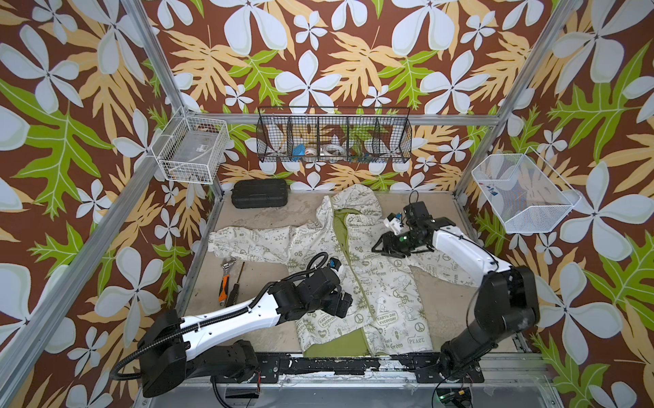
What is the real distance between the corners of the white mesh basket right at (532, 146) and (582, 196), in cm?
23.6
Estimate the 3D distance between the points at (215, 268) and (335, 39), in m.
0.91
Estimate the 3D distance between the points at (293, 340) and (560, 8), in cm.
125.4
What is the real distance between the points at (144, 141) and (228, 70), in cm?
35.4
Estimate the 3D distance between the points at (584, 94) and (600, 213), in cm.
31.7
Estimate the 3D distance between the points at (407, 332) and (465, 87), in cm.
87.0
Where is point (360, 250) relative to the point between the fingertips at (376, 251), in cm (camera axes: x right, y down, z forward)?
-3.5, 1.5, 15.1
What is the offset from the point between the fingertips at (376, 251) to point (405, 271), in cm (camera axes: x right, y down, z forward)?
12.8, 8.6, 7.7
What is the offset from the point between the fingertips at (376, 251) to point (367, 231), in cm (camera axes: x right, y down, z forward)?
0.3, -6.2, 19.9
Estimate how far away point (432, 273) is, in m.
0.95
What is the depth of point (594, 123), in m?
0.62
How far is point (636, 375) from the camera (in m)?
0.52
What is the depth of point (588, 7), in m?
0.65
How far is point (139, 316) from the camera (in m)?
0.73
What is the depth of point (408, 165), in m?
1.16
